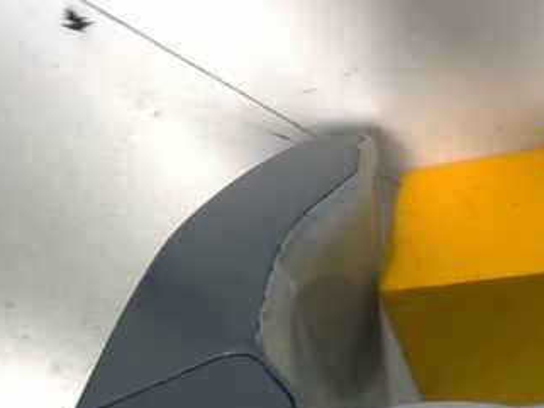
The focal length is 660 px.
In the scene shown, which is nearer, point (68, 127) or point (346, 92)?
point (346, 92)

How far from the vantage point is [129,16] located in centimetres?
14.4

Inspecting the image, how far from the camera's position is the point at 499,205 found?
12.2cm

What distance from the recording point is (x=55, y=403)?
0.243 m

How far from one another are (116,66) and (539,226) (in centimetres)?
9.7

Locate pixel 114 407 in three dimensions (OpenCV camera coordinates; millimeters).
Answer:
(-17, 22, 75)

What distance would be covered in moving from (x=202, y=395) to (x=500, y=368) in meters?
0.066

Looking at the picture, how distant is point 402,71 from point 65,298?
12.7 centimetres

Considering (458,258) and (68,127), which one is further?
(68,127)

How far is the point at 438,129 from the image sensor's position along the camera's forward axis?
0.138 m

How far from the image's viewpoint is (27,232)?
0.636ft

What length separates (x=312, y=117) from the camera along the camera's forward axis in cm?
14.6

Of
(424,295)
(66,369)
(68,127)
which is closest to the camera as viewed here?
(424,295)

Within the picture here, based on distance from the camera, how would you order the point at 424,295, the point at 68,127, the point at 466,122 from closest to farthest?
the point at 424,295 < the point at 466,122 < the point at 68,127

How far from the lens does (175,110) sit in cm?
15.5

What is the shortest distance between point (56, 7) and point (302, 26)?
5.4 centimetres

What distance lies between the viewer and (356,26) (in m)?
0.130

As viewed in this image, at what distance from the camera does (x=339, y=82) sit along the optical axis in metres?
0.139

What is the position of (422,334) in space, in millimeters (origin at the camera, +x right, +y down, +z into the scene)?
(27, 24, 117)

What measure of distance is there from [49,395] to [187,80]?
14.3 cm

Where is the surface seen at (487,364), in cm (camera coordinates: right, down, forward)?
(3.9, 2.9, 11.6)

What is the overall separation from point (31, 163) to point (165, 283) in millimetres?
101
